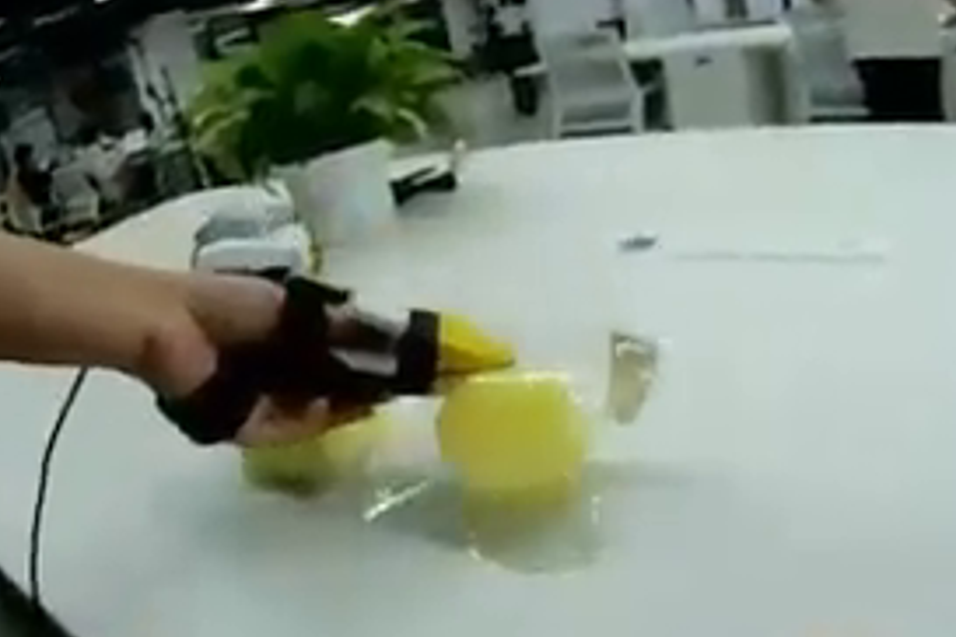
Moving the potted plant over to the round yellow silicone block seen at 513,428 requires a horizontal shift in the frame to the right.
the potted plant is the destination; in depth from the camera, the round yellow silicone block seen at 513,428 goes farther
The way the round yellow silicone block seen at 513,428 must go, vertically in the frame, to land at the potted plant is up.
